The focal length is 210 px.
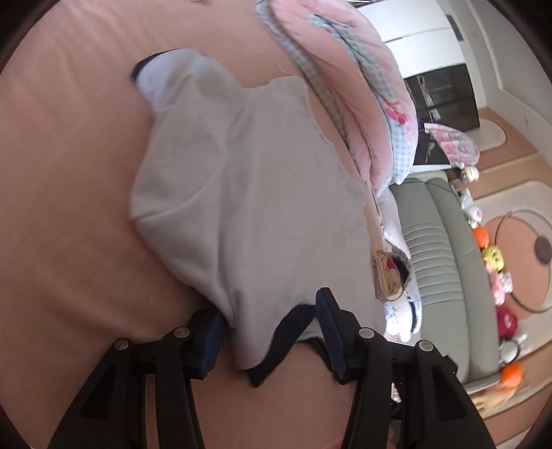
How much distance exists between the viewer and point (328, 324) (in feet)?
0.30

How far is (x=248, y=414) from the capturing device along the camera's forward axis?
0.10 metres

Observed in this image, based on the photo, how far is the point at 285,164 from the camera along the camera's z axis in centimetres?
20.8

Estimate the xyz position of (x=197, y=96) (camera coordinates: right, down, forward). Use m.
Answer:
(-0.057, -0.105, 0.129)

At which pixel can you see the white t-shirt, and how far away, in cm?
[262,193], 16.7 cm

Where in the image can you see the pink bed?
[69,225]

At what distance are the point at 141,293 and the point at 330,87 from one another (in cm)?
75.2

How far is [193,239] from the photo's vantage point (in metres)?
0.10

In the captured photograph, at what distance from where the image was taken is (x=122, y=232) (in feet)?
0.27

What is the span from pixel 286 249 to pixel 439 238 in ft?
4.19

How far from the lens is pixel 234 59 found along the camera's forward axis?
21.6cm

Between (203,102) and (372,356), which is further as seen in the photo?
(203,102)

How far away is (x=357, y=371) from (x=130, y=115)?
173 mm

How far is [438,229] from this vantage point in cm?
102.8

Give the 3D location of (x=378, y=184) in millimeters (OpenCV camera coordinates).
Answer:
(420, -201, 755)

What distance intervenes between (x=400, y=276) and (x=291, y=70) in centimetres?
58.9

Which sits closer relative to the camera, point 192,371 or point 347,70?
point 192,371

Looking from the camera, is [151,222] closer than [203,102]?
Yes

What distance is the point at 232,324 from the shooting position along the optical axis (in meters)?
0.10
